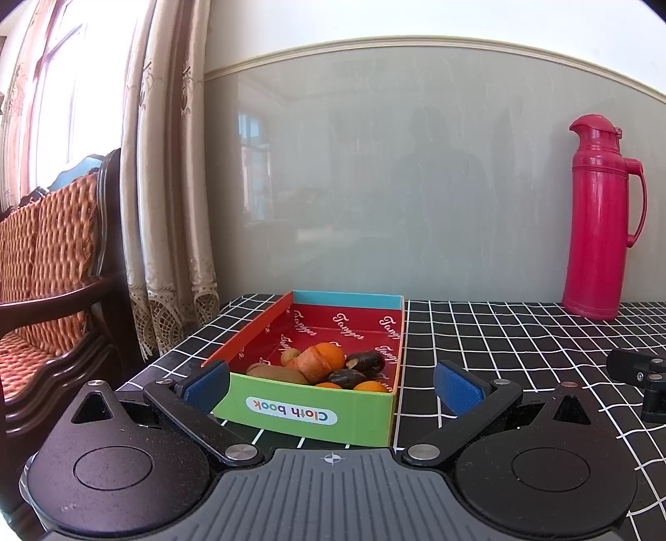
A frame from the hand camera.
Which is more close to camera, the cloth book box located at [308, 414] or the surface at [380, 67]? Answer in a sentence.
The cloth book box located at [308, 414] is the nearer one.
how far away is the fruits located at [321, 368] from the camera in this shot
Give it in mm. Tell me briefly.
About 281 millimeters.
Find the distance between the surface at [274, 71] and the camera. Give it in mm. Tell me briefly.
Around 567 millimeters.
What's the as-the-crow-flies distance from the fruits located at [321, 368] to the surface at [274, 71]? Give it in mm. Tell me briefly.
Around 637 millimeters.
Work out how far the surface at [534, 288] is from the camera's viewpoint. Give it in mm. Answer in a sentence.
It's roughly 554 millimeters from the lens.
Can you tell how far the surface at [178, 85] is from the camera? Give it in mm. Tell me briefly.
526 millimeters or so.
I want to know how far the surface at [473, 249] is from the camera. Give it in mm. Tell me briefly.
Approximately 572 millimeters.
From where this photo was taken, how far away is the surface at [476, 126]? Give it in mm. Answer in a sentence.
Its depth is about 507 millimeters.
